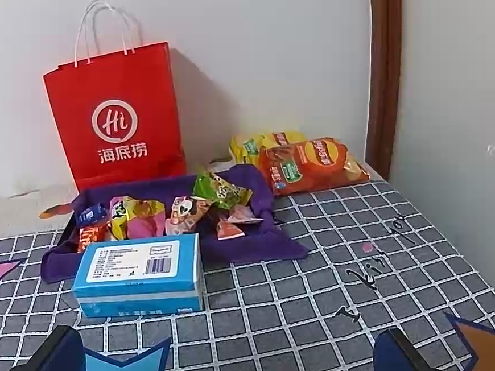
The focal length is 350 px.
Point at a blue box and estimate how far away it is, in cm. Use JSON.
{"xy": [141, 275], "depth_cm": 39.6}
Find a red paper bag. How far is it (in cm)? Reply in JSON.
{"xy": [112, 103], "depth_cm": 56.5}
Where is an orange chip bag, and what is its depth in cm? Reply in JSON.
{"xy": [318, 162], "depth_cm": 61.5}
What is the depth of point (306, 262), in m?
0.472
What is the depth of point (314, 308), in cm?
40.7
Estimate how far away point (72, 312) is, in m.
0.426
